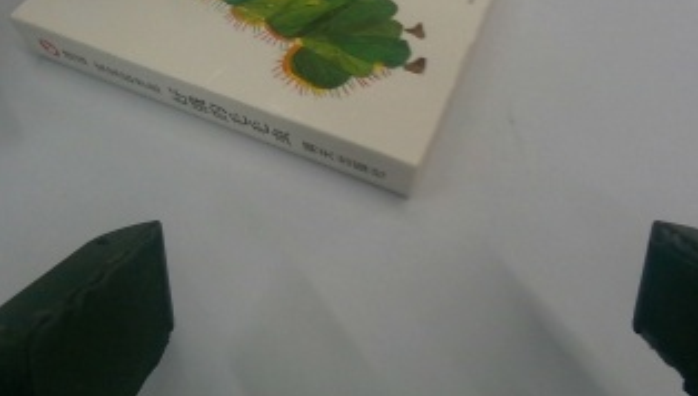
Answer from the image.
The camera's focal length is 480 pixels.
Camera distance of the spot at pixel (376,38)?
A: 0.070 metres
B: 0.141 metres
B
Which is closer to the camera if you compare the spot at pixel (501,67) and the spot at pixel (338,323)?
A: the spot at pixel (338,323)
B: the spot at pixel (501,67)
A
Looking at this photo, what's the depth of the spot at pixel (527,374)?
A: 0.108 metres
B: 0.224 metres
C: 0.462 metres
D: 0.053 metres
A
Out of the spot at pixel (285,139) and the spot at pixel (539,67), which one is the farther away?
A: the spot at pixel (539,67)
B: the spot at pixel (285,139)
A
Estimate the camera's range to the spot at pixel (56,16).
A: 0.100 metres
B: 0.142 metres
B
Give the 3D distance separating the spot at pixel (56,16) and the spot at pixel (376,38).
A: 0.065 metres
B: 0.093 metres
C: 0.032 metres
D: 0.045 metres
B
